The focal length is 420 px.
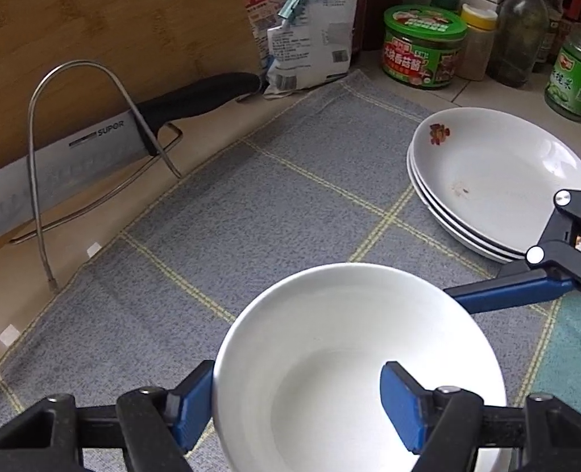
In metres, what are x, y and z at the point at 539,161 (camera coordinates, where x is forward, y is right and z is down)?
(0.363, 0.244, -0.078)

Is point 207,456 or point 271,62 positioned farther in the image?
point 271,62

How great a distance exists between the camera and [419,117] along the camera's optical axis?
1.441 feet

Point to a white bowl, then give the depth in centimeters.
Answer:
[337, 342], 17.2 centimeters

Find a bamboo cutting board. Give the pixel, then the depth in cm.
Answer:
(41, 29), 23.6 cm

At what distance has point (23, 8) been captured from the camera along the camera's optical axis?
220 millimetres

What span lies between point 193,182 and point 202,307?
0.381 feet

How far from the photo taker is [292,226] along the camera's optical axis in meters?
0.338

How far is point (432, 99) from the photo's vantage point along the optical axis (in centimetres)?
47.3

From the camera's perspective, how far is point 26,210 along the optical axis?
0.865 feet

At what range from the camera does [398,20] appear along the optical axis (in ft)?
1.483

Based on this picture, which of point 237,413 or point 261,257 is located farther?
point 261,257

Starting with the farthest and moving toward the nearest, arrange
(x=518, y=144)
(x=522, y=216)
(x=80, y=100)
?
(x=518, y=144) > (x=522, y=216) > (x=80, y=100)

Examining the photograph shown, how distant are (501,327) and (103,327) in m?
0.288

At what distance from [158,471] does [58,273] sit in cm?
29.2

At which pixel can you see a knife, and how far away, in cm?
[80,153], 28.0 cm

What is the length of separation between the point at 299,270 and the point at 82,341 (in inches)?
6.61

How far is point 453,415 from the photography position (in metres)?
0.086

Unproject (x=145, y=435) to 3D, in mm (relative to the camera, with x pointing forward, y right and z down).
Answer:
(78, -31, 41)

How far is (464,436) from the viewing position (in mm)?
74
